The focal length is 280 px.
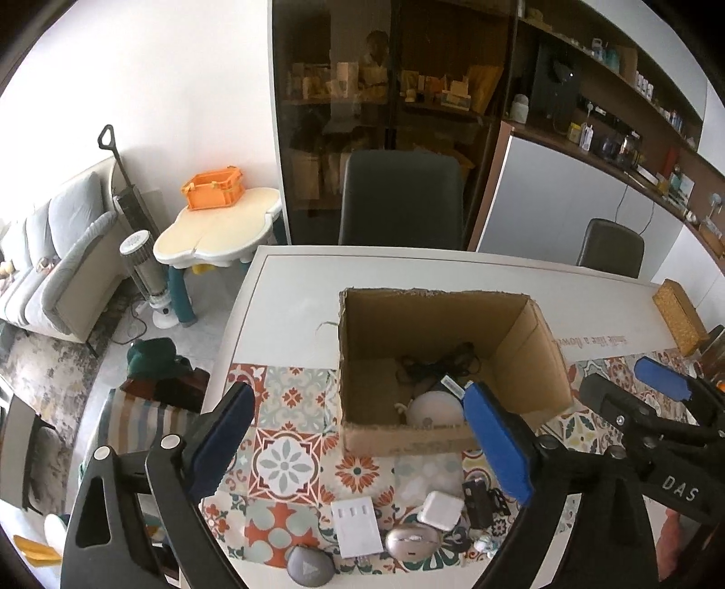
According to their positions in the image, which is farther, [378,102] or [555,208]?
[555,208]

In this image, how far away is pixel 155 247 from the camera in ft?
3.27

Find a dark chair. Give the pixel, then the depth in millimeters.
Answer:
(401,194), 789 millimeters

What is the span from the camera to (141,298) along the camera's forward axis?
1.42m

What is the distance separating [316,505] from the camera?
0.27m

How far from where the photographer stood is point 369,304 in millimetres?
303

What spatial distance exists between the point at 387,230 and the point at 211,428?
82.6 cm

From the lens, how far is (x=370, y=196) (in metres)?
0.78

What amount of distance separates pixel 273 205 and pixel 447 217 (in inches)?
31.51

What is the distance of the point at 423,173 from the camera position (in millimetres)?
763

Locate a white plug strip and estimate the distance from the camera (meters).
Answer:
(356,525), 0.243 meters

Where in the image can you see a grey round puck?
[311,563]

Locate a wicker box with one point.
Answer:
(680,317)

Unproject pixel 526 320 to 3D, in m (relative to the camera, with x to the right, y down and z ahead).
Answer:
(0.208, 0.015, 0.303)

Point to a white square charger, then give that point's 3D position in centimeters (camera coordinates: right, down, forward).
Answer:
(441,509), at (9.2, 22.8, 24.4)

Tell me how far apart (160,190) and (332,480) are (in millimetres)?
1812

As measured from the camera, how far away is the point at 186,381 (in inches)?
14.91

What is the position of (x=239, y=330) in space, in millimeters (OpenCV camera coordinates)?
(-202, 37, 438)

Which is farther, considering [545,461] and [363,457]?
[363,457]

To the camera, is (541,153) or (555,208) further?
(555,208)

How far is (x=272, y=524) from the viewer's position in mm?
248

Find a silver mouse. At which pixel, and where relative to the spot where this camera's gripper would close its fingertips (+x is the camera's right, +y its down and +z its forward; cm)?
[412, 541], offset (5.8, 21.9, 8.9)

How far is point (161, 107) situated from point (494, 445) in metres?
1.78
